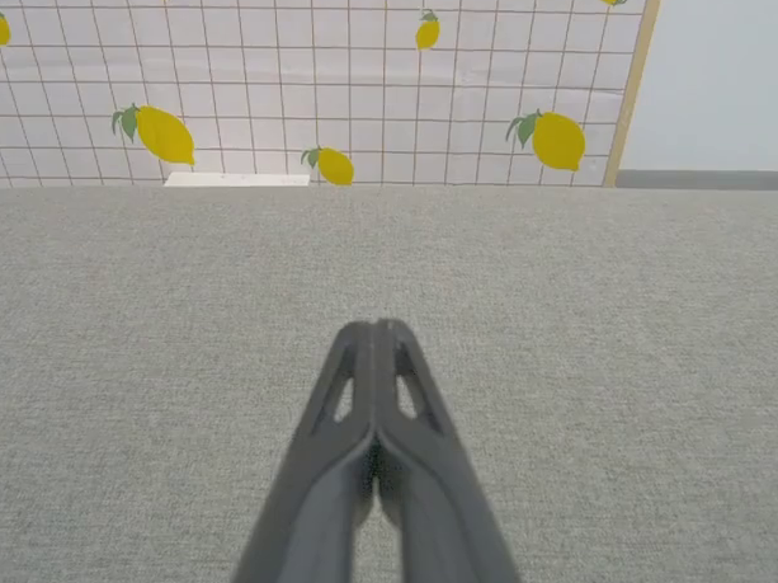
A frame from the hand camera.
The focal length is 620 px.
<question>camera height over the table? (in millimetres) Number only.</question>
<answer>194</answer>
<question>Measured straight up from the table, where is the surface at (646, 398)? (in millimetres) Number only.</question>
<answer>0</answer>
